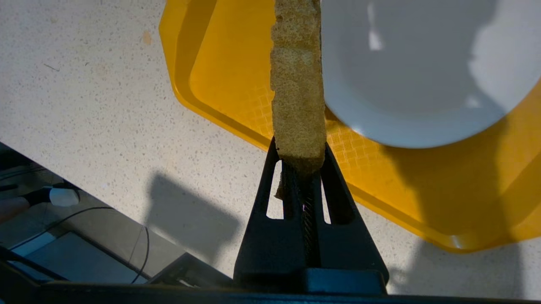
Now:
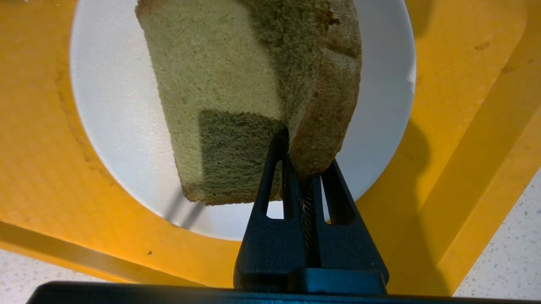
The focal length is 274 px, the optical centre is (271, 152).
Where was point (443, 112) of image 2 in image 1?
out of view
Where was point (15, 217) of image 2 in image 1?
[244, 116]
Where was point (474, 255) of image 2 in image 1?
out of view
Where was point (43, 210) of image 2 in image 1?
[261, 113]
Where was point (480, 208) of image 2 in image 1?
out of view
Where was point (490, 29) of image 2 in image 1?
out of view
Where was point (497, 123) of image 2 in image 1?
out of view
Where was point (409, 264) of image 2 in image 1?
[524, 188]
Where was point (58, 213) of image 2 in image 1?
[269, 116]
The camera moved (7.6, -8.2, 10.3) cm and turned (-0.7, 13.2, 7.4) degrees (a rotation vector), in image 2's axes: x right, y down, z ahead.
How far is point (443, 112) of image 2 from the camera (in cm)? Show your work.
In image 1: out of view, so can't triangulate
Depth ≈ 18.9 cm
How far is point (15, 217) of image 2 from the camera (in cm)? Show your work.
In image 1: (244, 116)
Lens distortion: small
Without the rotation = (244, 116) rotated by (0.7, -13.2, -7.4) degrees = (173, 119)
Parallax in x = 173 - 15 = 158 px
Pixels from centre = 173 - 271 = -98 px
Depth = (focal length · move right - pixels from centre · move ahead) / parallax = (274 · 7.6 - (-98) · 10.3) / 158 = (2082.4 - (-1009.4)) / 158 = 3091.8 / 158 = 19.6 cm
